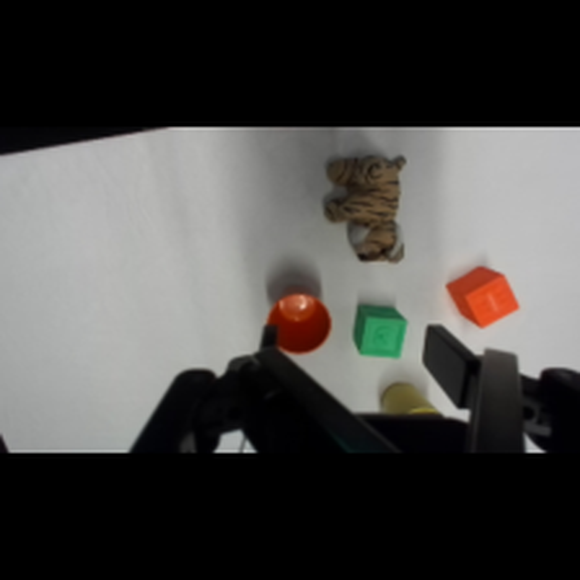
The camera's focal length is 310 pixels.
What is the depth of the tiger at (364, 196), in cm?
37.1
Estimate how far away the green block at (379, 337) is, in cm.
43.1
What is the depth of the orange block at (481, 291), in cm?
40.7
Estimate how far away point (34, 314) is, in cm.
46.2
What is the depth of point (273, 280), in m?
0.451
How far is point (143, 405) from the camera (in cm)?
50.6
